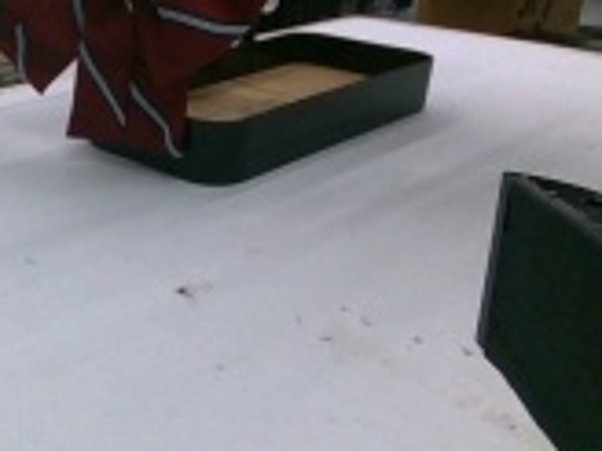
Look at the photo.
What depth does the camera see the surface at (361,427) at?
About 0.220 metres

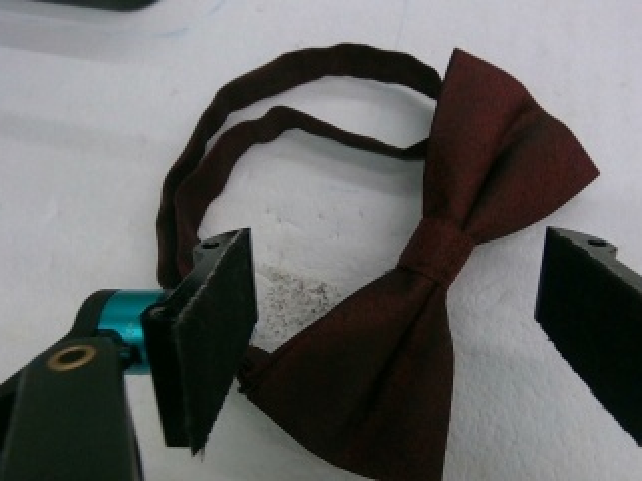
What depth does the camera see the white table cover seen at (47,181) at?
About 0.165 metres

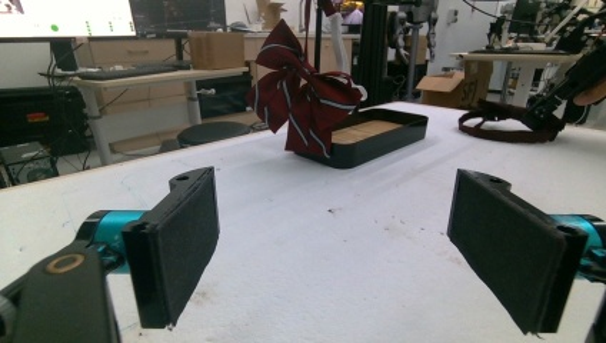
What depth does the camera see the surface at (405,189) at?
About 0.306 metres

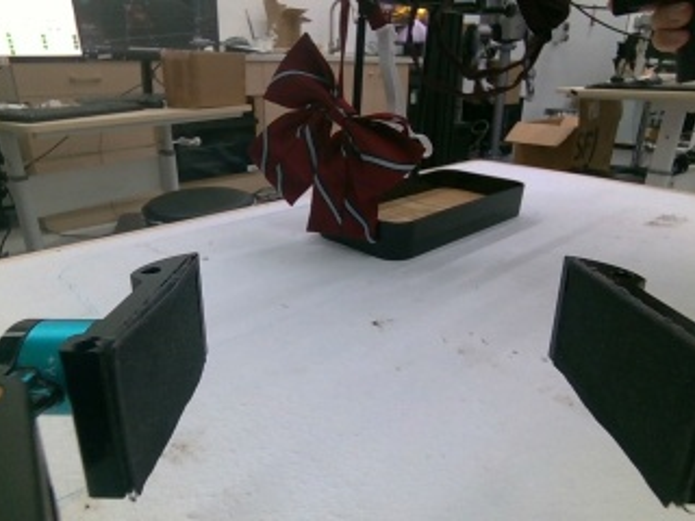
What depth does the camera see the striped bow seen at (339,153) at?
About 0.352 metres

